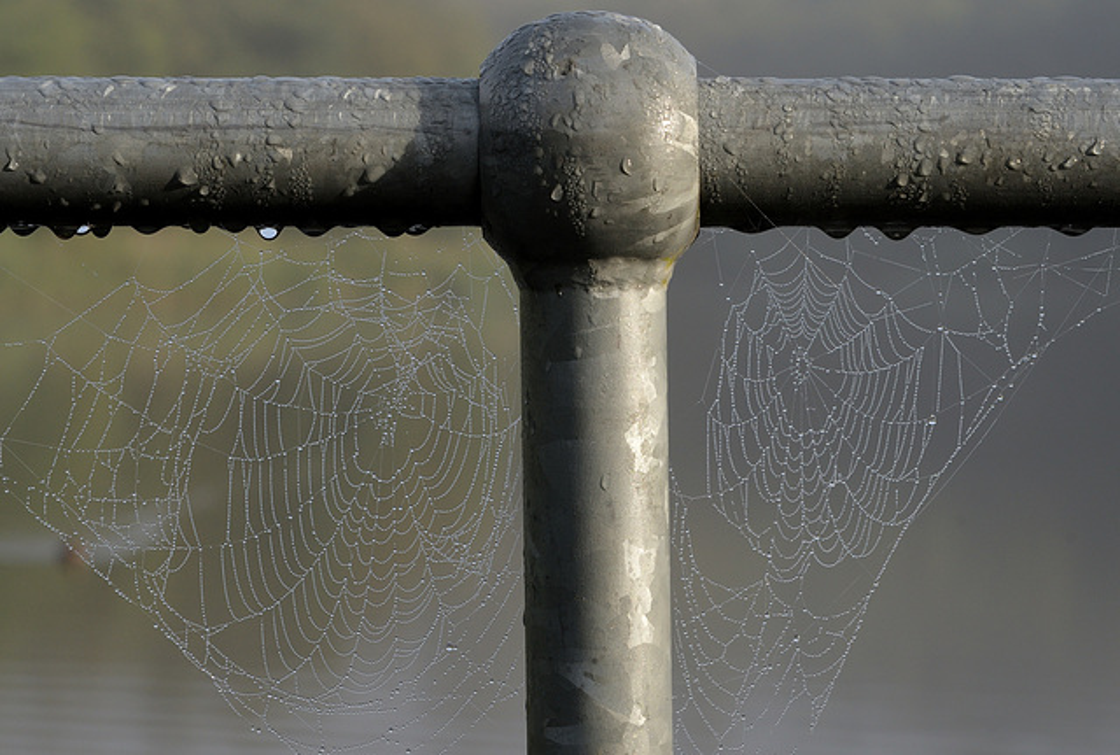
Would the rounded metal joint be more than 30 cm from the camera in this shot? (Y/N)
Y
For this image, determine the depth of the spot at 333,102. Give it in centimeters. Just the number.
58.0
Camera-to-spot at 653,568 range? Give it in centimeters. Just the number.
57.8
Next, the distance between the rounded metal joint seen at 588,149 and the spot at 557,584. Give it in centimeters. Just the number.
13.4
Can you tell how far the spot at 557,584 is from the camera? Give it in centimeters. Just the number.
57.7
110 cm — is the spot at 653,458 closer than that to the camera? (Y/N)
Y
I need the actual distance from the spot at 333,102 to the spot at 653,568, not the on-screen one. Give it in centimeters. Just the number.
17.6
